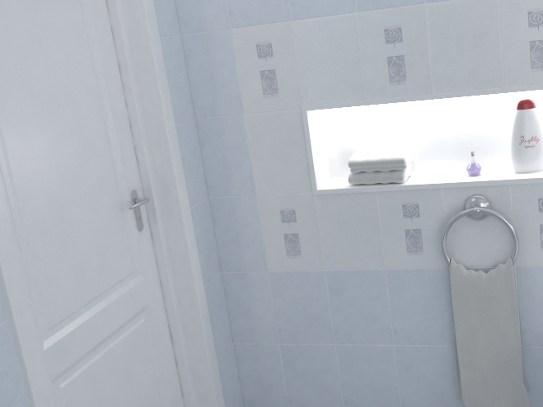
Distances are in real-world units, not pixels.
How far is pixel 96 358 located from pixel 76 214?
50cm

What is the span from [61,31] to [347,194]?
1.19 meters

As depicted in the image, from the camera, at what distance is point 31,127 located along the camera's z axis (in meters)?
2.28

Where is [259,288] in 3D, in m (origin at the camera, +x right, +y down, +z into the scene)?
(-0.05, 0.36, 3.12)

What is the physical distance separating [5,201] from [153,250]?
0.81 m

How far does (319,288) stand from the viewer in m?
3.02

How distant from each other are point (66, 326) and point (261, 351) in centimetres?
105

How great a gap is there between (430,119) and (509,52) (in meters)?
0.45

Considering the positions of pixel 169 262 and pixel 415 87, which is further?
pixel 169 262

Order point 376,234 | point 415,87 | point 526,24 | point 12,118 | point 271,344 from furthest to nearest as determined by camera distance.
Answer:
1. point 271,344
2. point 376,234
3. point 415,87
4. point 526,24
5. point 12,118

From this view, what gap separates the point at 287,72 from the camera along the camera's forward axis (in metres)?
2.82

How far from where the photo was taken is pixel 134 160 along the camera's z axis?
2.78 meters

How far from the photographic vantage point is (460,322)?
2768 mm

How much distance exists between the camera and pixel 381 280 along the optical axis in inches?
115

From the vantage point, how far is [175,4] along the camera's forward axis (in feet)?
9.50

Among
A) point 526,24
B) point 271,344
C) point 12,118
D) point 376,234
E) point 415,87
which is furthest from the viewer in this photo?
point 271,344

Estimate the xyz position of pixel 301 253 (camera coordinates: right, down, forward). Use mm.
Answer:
(123, 205, 3005)

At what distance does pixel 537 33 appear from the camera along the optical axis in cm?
246

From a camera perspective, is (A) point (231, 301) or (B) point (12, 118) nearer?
(B) point (12, 118)

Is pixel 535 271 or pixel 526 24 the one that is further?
pixel 535 271

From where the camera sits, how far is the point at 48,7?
2.37 meters

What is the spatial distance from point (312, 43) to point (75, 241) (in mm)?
1119

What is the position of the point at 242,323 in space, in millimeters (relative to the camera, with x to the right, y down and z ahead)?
(-124, 521, 3195)
